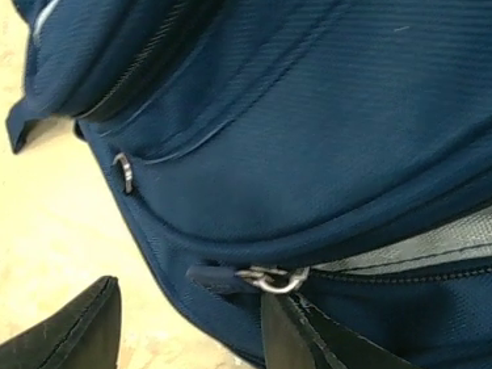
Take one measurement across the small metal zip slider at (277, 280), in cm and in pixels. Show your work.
Physical size ≈ 1.6 cm
Edges: (244, 280), (305, 280)
Size in the image = 305 - 244 = 61 px
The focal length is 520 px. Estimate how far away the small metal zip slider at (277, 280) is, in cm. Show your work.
Depth = focal length × physical size / size in the image = 520 × 1.6 / 61 = 13.6 cm
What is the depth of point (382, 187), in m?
0.117
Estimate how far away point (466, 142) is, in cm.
10.7
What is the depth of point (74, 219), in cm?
30.6
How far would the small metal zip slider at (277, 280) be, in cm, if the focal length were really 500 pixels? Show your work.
Depth = focal length × physical size / size in the image = 500 × 1.6 / 61 = 13.1 cm
